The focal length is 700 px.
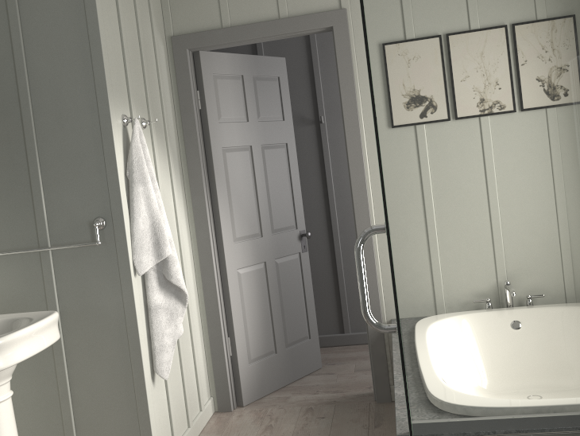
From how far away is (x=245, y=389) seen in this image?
13.7 ft

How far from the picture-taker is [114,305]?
3.09 metres

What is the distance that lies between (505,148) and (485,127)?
0.14 feet

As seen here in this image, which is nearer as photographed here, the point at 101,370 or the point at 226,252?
the point at 101,370

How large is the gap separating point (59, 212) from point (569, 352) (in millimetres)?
2509

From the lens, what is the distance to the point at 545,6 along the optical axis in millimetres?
1003

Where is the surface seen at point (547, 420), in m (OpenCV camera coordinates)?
(0.38, 0.29, 1.05)

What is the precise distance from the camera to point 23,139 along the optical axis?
3.09m

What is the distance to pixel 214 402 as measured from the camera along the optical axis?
4130 mm

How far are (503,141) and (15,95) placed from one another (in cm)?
259

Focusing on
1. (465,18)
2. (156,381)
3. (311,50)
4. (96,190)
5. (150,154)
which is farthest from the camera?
(311,50)

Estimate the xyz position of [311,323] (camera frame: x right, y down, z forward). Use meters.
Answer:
(0.14, 0.70, 4.73)

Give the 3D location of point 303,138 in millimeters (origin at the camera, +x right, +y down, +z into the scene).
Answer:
(97, -592, 5255)

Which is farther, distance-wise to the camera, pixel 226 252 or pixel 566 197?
pixel 226 252

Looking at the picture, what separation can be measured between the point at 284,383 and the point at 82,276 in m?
1.81

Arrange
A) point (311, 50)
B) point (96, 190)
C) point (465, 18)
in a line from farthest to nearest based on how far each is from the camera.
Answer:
1. point (311, 50)
2. point (96, 190)
3. point (465, 18)

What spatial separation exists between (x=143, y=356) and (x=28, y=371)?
558 mm

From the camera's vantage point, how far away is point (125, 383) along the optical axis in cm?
311

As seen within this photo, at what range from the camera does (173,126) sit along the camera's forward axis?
3.97 metres

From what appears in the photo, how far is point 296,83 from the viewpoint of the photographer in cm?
523

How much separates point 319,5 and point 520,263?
3.10 m

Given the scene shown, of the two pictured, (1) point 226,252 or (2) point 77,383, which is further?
(1) point 226,252

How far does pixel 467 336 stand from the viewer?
1056 millimetres
